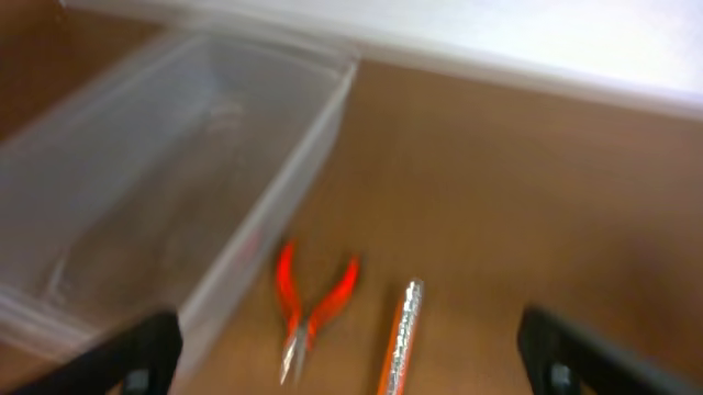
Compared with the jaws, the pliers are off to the left.
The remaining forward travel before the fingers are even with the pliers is six inches.
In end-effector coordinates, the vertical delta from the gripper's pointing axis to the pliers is six inches down.
